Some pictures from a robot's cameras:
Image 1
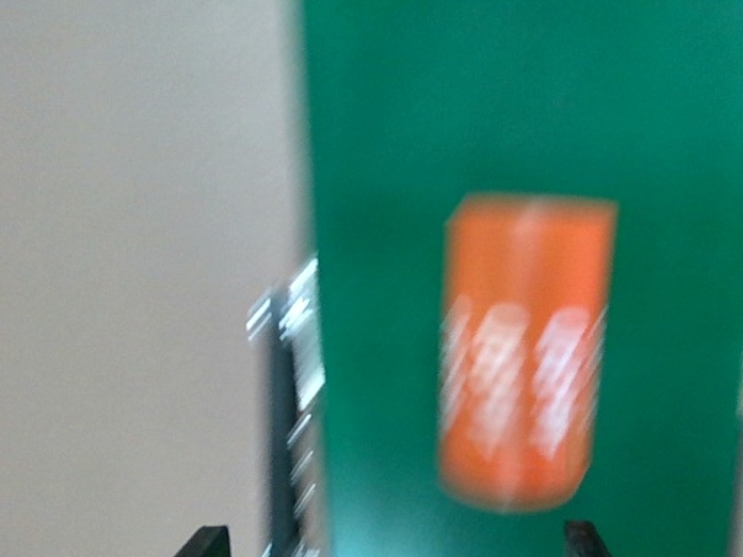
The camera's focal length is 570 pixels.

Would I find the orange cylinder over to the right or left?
Right

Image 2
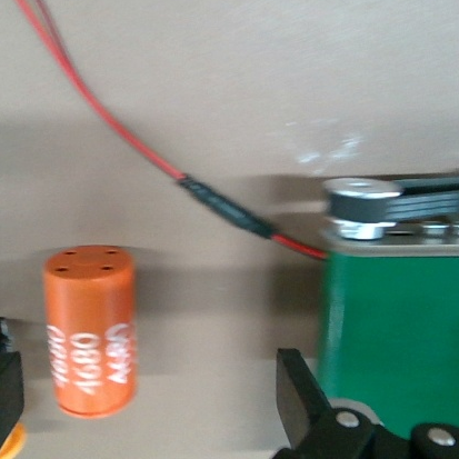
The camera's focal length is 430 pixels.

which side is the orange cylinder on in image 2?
Left

